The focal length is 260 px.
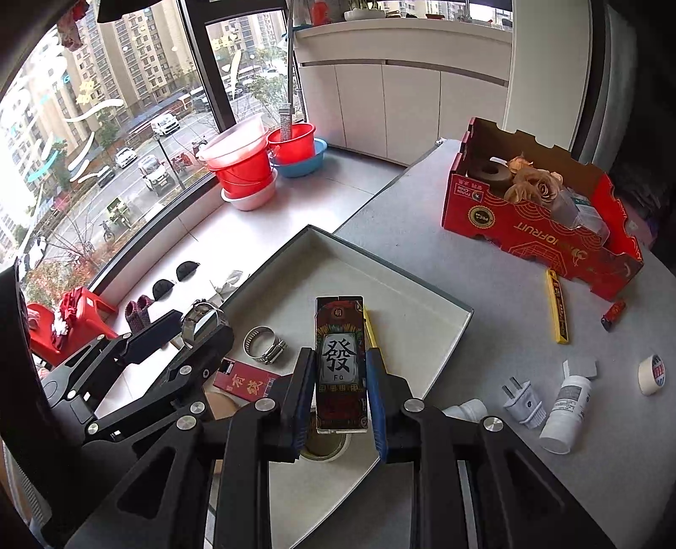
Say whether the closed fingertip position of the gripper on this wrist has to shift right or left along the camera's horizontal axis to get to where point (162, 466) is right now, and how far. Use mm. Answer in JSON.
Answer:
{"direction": "left", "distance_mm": 51}

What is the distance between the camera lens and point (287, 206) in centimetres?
126.1

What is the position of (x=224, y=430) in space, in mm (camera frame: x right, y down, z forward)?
(-37, 46, 69)

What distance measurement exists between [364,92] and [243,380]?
1352 millimetres

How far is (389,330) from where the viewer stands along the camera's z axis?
0.249m

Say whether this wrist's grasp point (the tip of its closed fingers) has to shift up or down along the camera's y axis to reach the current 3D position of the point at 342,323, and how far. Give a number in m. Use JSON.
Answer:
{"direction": "up", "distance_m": 0.020}

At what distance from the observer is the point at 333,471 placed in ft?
0.595

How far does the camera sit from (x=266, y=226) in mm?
1194

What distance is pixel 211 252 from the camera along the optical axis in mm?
1150

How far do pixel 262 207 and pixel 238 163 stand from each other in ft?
0.968

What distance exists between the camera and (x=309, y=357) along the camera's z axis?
111 mm

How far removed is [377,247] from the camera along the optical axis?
0.315 m

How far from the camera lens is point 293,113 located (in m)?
1.183

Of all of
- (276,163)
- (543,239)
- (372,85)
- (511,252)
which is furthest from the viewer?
(276,163)

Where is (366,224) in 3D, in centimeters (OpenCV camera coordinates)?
(3.4, -8.6, 34.0)

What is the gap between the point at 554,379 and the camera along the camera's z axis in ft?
0.626

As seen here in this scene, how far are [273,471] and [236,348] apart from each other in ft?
0.434

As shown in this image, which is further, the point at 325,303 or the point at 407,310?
the point at 407,310

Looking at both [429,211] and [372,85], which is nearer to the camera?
[429,211]

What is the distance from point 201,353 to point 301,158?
1416mm

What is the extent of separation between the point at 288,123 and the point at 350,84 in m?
0.409

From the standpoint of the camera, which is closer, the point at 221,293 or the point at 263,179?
the point at 221,293

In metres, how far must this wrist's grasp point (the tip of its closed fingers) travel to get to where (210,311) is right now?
0.100

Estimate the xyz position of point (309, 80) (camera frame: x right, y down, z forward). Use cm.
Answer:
(-17.9, -120.0, 114.1)

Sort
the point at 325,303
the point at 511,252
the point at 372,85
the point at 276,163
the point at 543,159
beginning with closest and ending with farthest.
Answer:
the point at 325,303, the point at 511,252, the point at 543,159, the point at 372,85, the point at 276,163

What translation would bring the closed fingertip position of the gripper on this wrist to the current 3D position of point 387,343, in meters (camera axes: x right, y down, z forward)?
(0.043, 0.016, 0.113)

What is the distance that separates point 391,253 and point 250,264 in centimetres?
88.6
